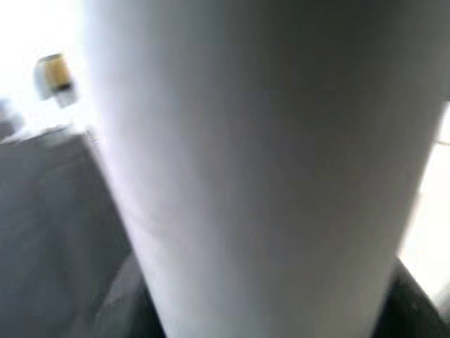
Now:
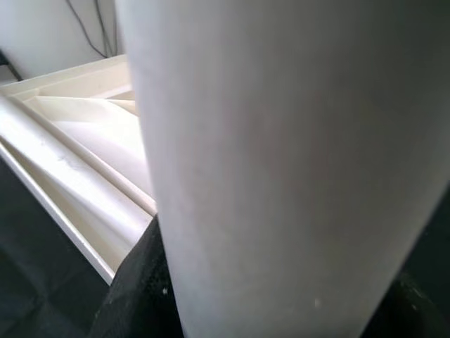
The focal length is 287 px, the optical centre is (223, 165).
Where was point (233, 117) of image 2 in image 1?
[156, 103]
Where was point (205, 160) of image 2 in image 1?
[141, 147]
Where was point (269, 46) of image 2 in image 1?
[182, 27]
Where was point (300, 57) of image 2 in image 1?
[211, 37]
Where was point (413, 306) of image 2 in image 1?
on the gripper
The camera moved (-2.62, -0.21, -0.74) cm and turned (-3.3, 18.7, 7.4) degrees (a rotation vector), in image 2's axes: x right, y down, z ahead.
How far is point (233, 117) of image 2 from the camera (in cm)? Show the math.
In image 1: (156, 103)
Lens distortion: small
Without the rotation = (156, 103) rotated by (3.3, -18.7, -7.4) degrees = (32, 92)
Parallax in x = 32 - 233 = -201 px
Pixels from centre = 32 - 223 = -191 px
Depth = (focal length · move right - pixels from centre · move ahead) / parallax = (287 · (-2.62) - (-191) · (-0.74)) / (-201) = (-751.94 - 141.34) / (-201) = -893.28 / (-201) = 4.4 cm
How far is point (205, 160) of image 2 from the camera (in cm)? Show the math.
In image 1: (141, 147)
Lens distortion: small
Without the rotation = (141, 147) rotated by (3.3, -18.7, -7.4) degrees = (21, 145)
Parallax in x = 21 - 205 = -184 px
Pixels from centre = 21 - 223 = -202 px
Depth = (focal length · move right - pixels from centre · move ahead) / parallax = (287 · (-2.62) - (-202) · (-0.74)) / (-184) = (-751.94 - 149.48) / (-184) = -901.42 / (-184) = 4.9 cm
